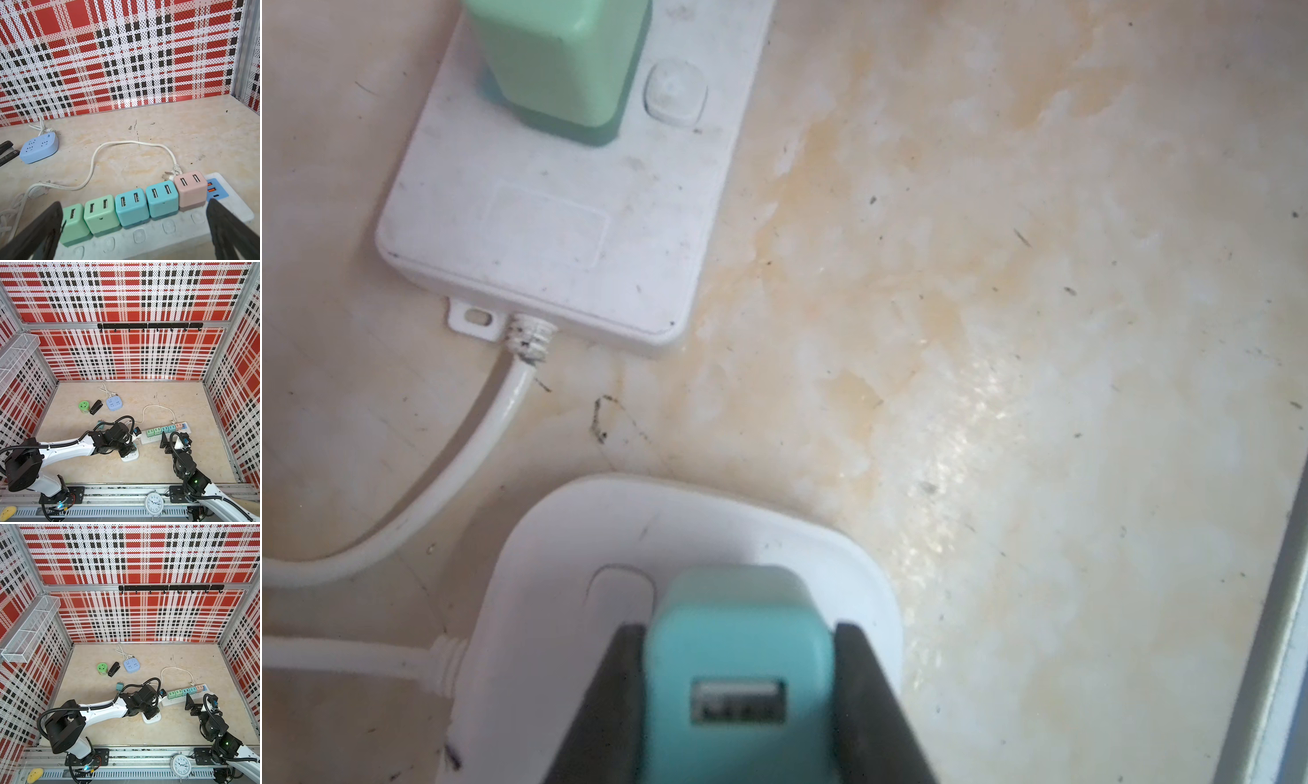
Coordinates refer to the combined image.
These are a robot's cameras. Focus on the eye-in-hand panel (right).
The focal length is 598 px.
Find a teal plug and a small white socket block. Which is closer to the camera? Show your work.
Teal plug: pixel (737, 718), depth ≈ 7.6 cm
Small white socket block: pixel (704, 534), depth ≈ 13.9 cm
Depths: 7.6 < 13.9
Answer: teal plug
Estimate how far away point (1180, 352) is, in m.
0.19
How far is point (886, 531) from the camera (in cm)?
17.3
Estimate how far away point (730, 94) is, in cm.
16.0
